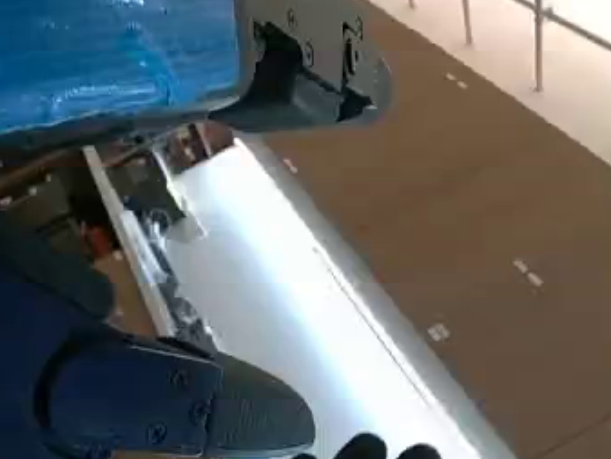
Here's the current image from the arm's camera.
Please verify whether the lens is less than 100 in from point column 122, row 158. no
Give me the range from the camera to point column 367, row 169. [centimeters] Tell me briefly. The depth of point column 367, row 169 is 283.8 cm.
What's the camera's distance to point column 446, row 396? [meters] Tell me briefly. The range from the camera to point column 446, row 396 is 2.127 m.
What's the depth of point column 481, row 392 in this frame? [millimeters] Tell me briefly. In this image, the depth of point column 481, row 392 is roughly 2068 mm.
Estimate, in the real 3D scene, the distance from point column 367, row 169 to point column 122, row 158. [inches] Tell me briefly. Measured in 3D, the distance from point column 367, row 169 to point column 122, row 158 is 51.7 in.
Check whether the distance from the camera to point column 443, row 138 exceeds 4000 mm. no
